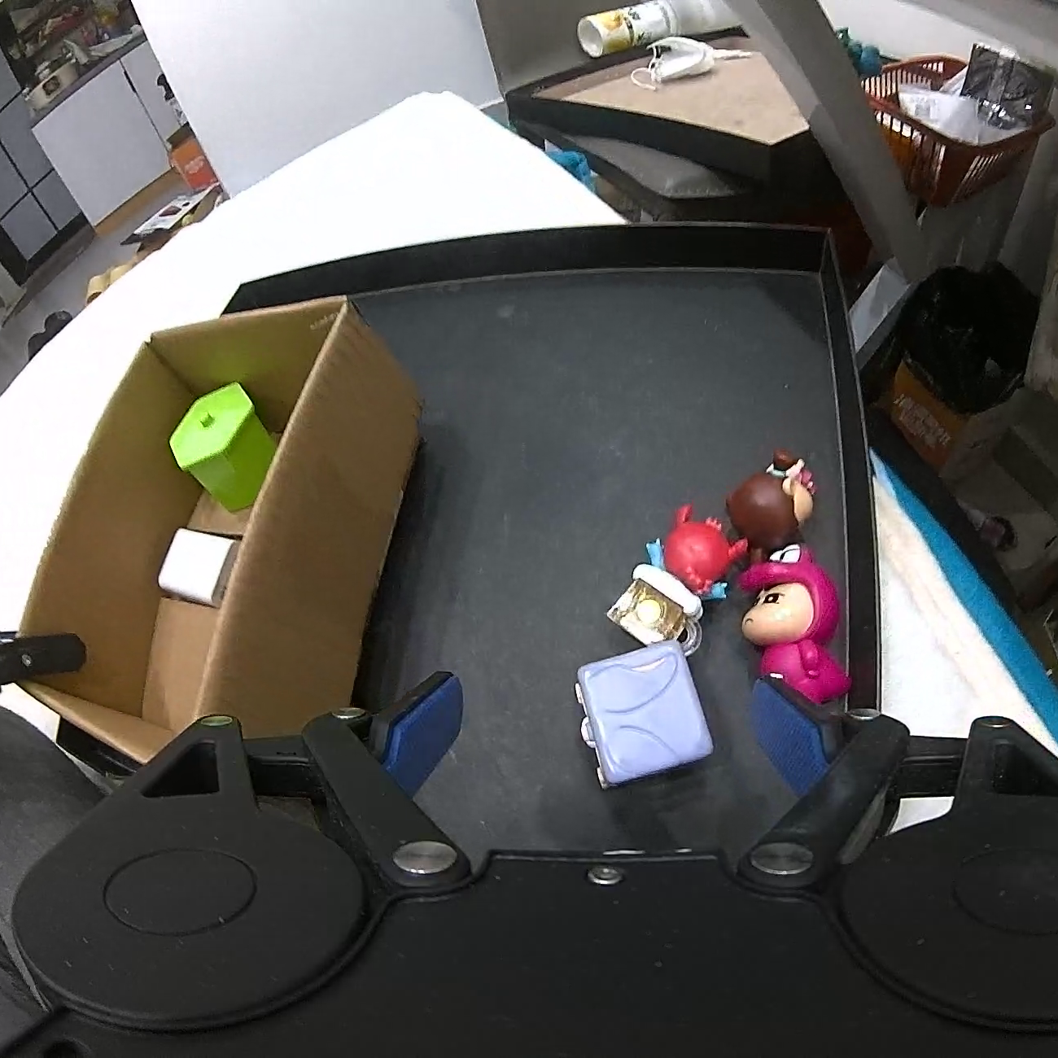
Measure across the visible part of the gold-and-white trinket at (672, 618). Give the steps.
Real size ≈ 3.6 cm
Opposite edges: (626, 589), (699, 635)
Size in the image = sqrt((699 - 626)^2 + (635 - 589)^2) = 86 px
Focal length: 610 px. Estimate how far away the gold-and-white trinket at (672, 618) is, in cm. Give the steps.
Distance = focal length * real size / size in the image = 610 * 3.6 / 86 = 25.5 cm
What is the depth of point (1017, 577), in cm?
71.5
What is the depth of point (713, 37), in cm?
64.9
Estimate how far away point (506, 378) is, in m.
0.332
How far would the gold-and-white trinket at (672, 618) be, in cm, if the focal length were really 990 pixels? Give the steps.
Distance = focal length * real size / size in the image = 990 * 3.6 / 86 = 41.4 cm
